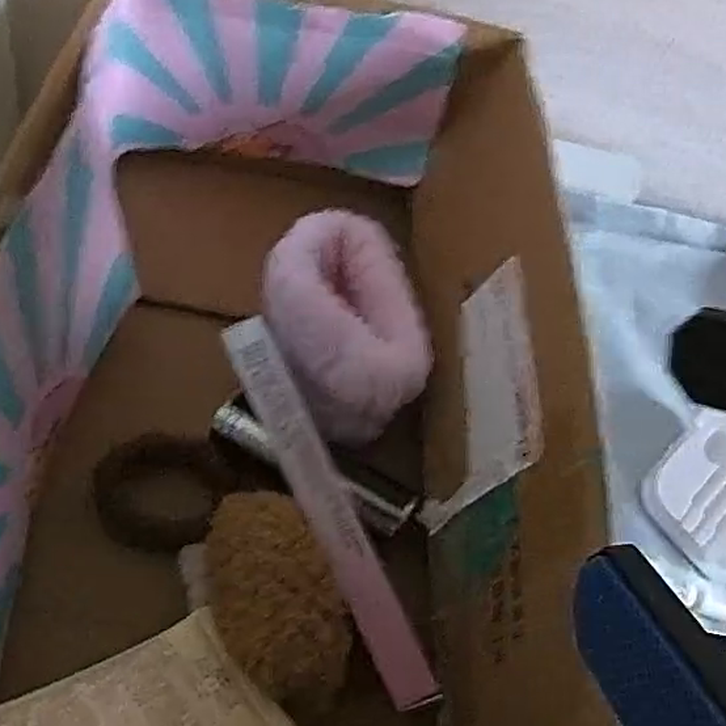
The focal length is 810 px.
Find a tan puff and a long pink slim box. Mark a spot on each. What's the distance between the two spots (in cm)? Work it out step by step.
Tan puff: pixel (277, 587), depth ~ 22.0 cm
Long pink slim box: pixel (336, 515), depth ~ 24.4 cm
Difference in the image plane ~ 2.5 cm
Depth difference = 24.4 - 22.0 = 2.4 cm
Straight-line distance = sqrt(difference in the image plane**2 + depth difference**2) = sqrt(2.5**2 + 2.4**2) = 3.5 cm
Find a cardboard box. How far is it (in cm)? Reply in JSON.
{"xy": [532, 358], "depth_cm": 23.4}
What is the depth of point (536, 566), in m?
0.209
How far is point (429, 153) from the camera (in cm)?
34.3
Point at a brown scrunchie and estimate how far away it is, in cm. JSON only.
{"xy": [159, 489], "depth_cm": 28.7}
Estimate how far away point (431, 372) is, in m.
0.301
